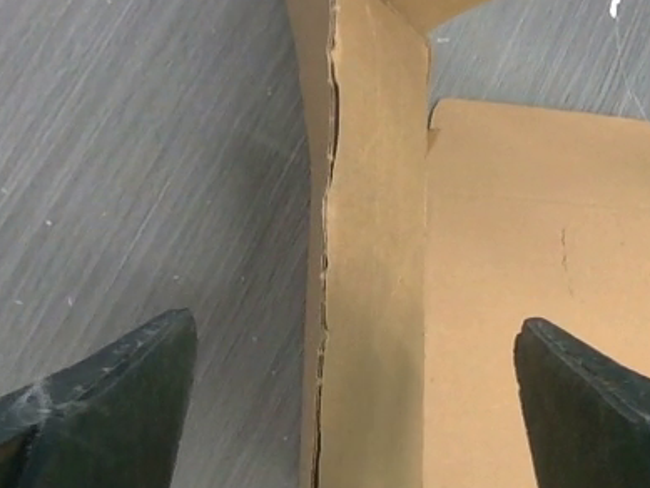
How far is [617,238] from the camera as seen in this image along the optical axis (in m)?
0.403

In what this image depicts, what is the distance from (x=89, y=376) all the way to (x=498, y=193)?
32.4cm

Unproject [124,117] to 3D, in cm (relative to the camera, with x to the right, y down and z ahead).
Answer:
(-10.8, -6.8, 35.9)

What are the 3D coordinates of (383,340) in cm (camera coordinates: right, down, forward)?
(1.5, 2.4, 16.4)

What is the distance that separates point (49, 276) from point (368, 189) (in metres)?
0.240

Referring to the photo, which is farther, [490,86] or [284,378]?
[490,86]

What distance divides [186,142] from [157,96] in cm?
3.0

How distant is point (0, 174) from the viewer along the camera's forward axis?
34.5 cm

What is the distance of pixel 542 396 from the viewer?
4.88 inches

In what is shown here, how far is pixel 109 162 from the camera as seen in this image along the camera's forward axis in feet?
1.165

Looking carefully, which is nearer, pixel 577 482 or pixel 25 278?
pixel 577 482

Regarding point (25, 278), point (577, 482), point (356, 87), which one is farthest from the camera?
point (25, 278)

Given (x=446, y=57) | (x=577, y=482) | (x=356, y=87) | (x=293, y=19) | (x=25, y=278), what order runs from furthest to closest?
(x=446, y=57)
(x=293, y=19)
(x=25, y=278)
(x=356, y=87)
(x=577, y=482)

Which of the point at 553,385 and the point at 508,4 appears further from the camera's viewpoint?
the point at 508,4

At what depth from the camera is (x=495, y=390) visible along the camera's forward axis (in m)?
0.376

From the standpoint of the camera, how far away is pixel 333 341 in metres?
0.149

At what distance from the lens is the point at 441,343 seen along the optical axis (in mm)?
373

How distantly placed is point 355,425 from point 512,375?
249 mm

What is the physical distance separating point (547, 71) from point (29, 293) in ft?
1.079

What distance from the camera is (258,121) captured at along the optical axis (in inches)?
14.65

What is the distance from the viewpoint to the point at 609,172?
1.335 ft

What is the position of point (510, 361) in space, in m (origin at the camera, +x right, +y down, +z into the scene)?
(0.109, 0.069, 0.379)

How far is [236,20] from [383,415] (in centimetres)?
28.0
